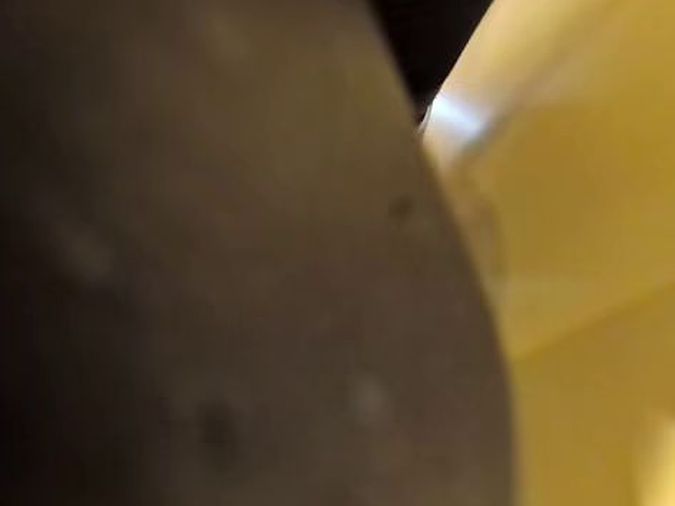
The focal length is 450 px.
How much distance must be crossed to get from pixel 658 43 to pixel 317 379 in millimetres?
129

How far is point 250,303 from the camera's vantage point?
6.2 centimetres

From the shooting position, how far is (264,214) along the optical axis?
2.48 inches

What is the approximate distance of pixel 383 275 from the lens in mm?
77

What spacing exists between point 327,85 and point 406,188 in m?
0.022

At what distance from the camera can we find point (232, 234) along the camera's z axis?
0.060 metres

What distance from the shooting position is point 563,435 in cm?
10.7

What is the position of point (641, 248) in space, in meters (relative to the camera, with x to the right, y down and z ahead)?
(0.071, 0.000, 0.119)

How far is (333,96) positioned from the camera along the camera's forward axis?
69 millimetres

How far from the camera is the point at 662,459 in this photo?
3.88 inches

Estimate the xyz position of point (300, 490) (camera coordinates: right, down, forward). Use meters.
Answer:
(-0.005, 0.035, 0.064)

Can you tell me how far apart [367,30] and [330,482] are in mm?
69

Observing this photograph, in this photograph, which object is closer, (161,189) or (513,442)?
(161,189)

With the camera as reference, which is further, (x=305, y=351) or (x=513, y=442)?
(x=513, y=442)

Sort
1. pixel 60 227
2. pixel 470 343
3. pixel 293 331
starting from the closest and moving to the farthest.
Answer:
pixel 60 227, pixel 293 331, pixel 470 343

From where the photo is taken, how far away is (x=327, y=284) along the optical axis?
7.0cm

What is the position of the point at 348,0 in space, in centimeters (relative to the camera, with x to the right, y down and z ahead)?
(0.1, -3.5, 6.9)

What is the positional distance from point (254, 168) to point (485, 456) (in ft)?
0.245

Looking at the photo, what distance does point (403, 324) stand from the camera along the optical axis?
0.265ft

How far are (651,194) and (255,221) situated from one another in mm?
105

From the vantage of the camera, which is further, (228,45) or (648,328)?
(648,328)

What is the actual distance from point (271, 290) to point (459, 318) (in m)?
0.043

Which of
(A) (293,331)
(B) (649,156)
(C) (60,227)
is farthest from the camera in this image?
(B) (649,156)
